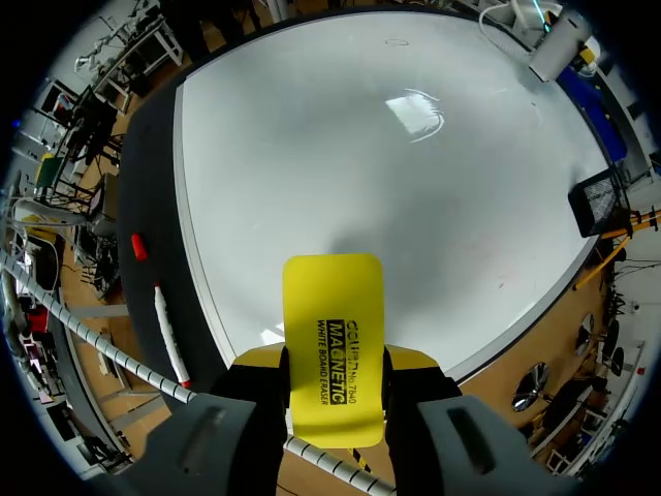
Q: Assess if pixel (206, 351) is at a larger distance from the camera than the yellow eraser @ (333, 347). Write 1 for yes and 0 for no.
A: 1
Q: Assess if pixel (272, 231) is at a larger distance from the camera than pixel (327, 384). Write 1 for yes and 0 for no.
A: 1
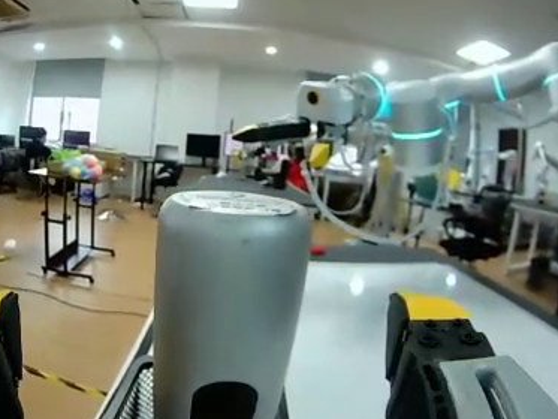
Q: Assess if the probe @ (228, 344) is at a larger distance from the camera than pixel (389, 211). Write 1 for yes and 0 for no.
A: 0
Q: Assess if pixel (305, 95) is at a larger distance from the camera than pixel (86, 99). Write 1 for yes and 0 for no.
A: 0
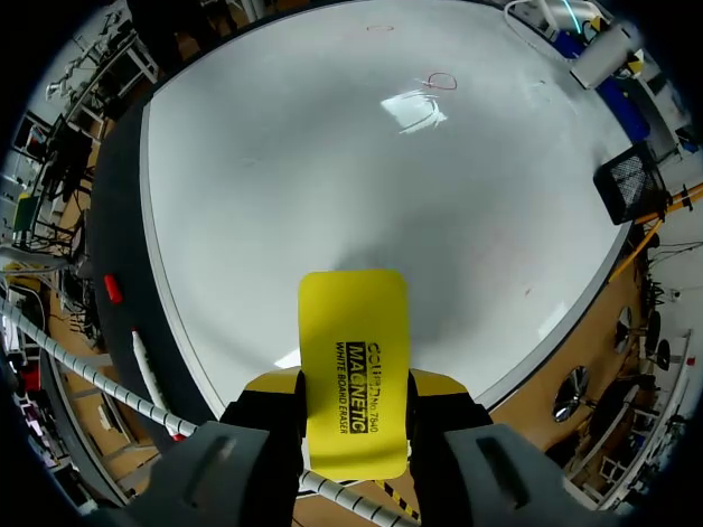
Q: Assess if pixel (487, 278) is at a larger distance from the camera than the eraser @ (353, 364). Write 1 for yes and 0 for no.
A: 1
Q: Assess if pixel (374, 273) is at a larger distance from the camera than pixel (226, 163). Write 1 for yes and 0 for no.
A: 0
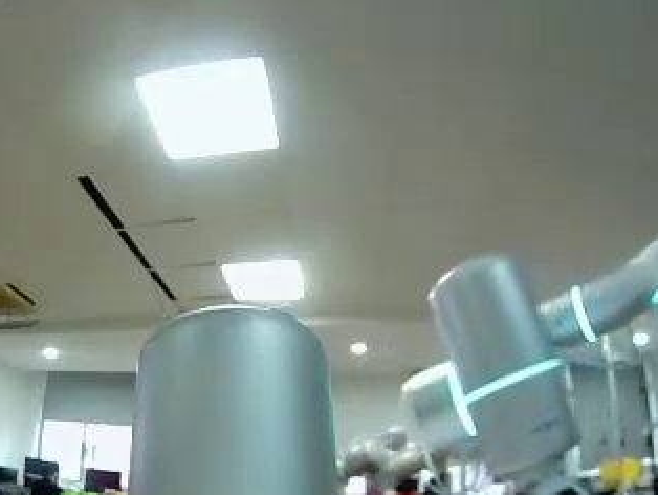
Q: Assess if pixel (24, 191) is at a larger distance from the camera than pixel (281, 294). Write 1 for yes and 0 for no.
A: 0
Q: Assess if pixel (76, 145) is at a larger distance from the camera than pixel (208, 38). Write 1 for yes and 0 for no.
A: 1
